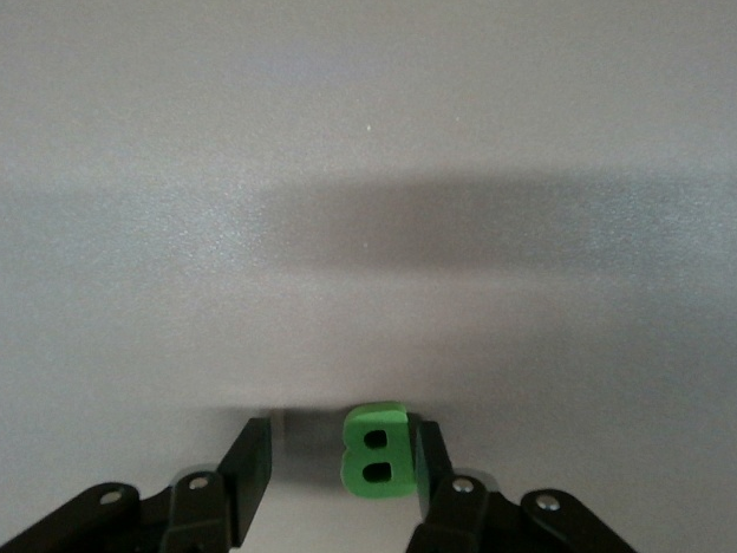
[request] What's the depth to the surface at (118, 66)? In inches, please.
[reply] 5.9
[request] I wonder if the surface at (435, 509) is further away from the camera than the surface at (460, 104).
[reply] No.
[request] Give me the depth of the surface at (20, 194). In inches, please.
[reply] 6.1
